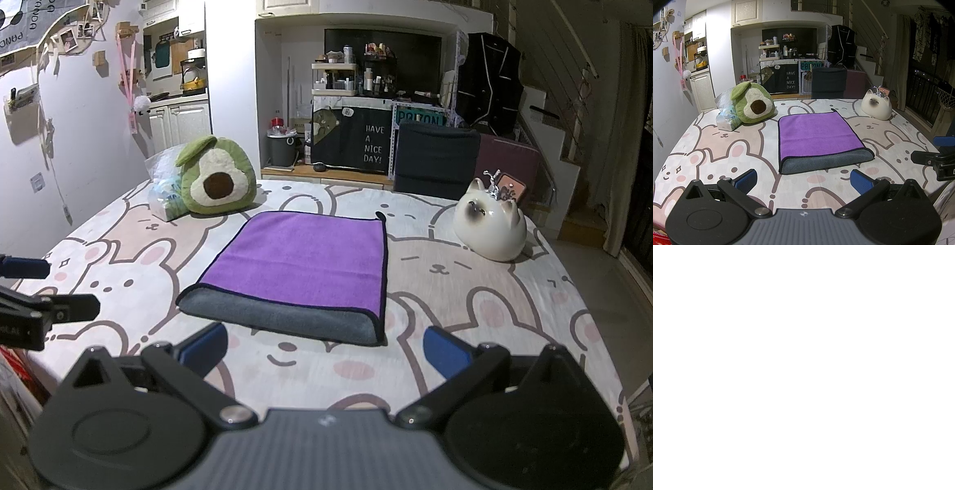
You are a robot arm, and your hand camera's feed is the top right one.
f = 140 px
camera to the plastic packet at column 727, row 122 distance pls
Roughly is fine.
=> 50cm
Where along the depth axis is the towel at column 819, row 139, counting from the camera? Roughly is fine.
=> 48cm
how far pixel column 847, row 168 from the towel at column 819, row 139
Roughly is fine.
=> 15cm
